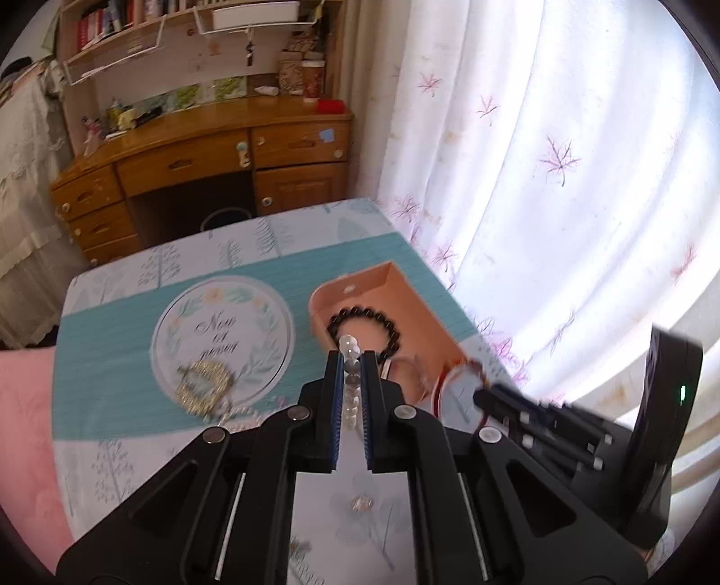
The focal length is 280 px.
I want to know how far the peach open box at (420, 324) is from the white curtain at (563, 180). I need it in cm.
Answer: 28.5 centimetres
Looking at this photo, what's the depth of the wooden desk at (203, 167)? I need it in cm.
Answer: About 76.9 centimetres from the camera.
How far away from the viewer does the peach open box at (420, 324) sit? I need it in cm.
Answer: 35.4 centimetres.
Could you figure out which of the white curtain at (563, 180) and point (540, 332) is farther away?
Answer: Point (540, 332) lies farther out.
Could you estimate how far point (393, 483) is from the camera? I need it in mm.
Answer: Maybe 231 millimetres.
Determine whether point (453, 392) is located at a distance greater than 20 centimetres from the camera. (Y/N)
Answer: Y
